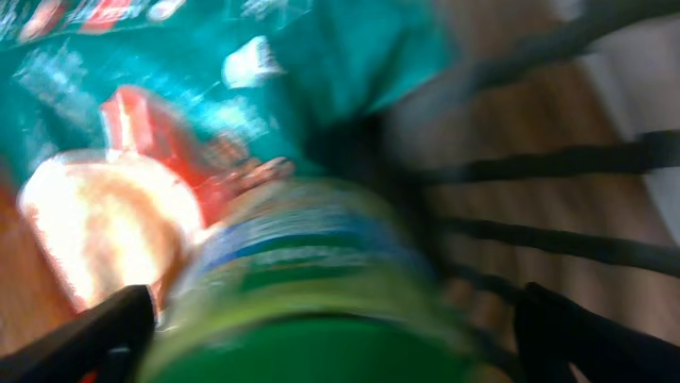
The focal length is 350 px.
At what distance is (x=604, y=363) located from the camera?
68 millimetres

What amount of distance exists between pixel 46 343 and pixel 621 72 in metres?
0.324

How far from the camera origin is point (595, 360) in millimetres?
70

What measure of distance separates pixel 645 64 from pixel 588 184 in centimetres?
8.8

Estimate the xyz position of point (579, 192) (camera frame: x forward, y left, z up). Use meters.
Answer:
(0.266, -0.189, -0.002)

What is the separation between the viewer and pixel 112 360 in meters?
0.085

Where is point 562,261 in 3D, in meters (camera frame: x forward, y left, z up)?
(0.268, -0.177, -0.056)

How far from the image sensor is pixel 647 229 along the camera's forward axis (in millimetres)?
277

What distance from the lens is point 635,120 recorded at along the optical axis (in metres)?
0.247

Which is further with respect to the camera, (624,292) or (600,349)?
(624,292)

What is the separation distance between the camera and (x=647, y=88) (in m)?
0.233

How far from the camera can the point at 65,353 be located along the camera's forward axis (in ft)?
0.217

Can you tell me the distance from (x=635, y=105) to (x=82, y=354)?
0.331 m

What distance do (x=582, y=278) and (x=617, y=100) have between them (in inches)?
5.44

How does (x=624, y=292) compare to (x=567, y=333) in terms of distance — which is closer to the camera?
(x=567, y=333)

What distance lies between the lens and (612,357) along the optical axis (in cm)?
6.5

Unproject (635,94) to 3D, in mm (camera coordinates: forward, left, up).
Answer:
(239, -210, 67)

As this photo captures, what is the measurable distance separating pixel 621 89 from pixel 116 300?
1.039 ft

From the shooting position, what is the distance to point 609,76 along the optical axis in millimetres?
238

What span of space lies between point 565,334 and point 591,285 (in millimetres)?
256
